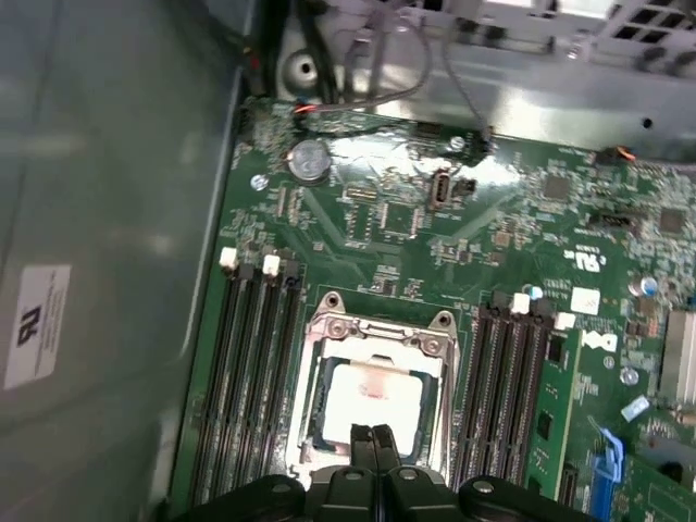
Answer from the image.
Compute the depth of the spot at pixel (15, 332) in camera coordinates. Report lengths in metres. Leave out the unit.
0.100
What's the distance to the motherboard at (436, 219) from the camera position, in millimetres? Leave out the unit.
214
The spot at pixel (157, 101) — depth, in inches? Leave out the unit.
5.7
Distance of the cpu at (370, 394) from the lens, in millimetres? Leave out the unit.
202
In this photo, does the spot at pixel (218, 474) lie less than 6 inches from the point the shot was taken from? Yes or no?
No.
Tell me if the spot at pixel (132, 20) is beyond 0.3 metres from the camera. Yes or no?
No.
